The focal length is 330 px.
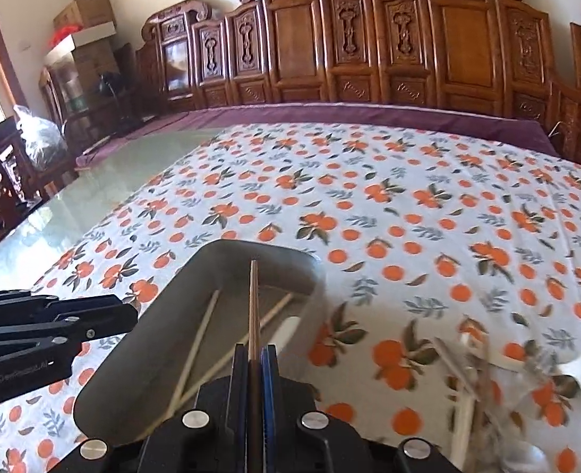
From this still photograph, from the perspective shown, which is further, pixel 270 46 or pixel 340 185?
pixel 270 46

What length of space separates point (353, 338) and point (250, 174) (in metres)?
0.36

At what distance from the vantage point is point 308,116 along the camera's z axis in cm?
113.6

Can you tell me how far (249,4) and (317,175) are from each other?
1.26 meters

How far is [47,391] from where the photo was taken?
0.782 ft

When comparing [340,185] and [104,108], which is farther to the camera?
[104,108]

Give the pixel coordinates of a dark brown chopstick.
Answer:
(254, 310)

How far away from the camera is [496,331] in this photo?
235 millimetres

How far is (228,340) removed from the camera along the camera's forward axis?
27.2 centimetres

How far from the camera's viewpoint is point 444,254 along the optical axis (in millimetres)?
320

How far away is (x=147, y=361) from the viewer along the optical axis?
0.24m

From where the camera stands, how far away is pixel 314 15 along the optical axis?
1.15m

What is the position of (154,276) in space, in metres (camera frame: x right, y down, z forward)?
(-0.161, 0.045, 0.363)

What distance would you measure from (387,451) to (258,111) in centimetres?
136.4

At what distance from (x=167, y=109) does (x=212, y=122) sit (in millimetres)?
638

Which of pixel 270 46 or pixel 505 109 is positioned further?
pixel 270 46

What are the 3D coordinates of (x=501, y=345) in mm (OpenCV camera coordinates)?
(182, 84, 223)

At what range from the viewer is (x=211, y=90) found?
1.54 m
